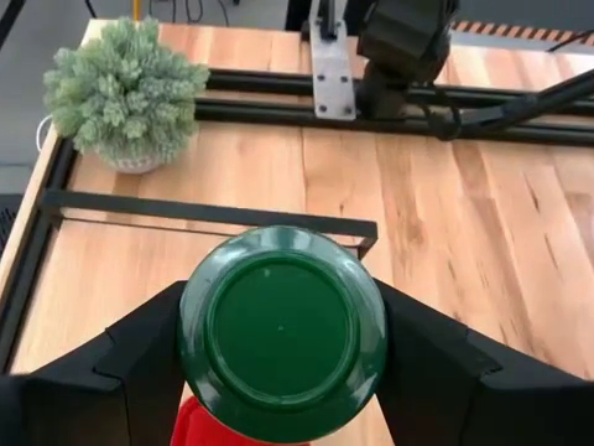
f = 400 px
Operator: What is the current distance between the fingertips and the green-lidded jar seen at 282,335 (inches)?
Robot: around 1.3 in
